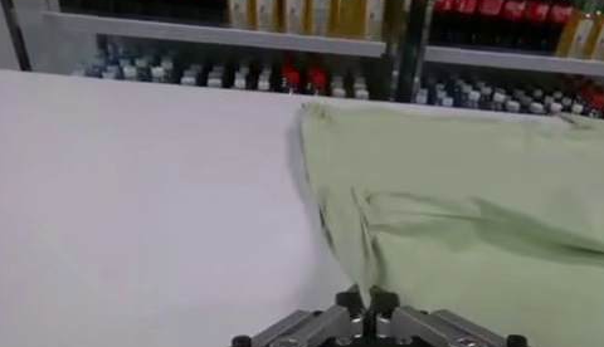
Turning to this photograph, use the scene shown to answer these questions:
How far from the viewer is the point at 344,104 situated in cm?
50.3

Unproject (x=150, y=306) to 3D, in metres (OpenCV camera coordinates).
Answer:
(-0.081, 0.072, 0.227)

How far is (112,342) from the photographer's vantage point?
0.680 feet

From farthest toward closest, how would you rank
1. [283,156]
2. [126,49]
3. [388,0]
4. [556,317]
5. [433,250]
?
1. [126,49]
2. [388,0]
3. [283,156]
4. [433,250]
5. [556,317]

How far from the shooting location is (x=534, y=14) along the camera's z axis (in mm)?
1159

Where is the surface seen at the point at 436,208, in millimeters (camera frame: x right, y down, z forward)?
(108, 28, 323)

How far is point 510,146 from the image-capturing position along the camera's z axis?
431 millimetres

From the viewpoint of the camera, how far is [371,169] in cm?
37.3

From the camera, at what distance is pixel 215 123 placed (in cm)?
42.3

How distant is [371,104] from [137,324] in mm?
376

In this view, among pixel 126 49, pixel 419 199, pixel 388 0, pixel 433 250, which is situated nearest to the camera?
pixel 433 250

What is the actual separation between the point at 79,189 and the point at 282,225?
0.152 meters

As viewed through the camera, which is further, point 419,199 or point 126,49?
point 126,49

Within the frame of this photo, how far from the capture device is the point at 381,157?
1.288 feet

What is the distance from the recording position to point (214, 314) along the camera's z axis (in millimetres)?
224

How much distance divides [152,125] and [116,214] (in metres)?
0.139

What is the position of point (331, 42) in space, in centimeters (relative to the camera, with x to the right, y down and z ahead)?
(8.5, -36.1, 116.7)

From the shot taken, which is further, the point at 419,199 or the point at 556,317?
the point at 419,199

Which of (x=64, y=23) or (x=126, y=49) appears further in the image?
(x=126, y=49)

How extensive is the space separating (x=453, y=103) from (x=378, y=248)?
45.28 inches

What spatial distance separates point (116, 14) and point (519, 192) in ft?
3.743

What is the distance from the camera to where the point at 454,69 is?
1431 millimetres

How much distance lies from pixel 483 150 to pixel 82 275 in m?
0.369
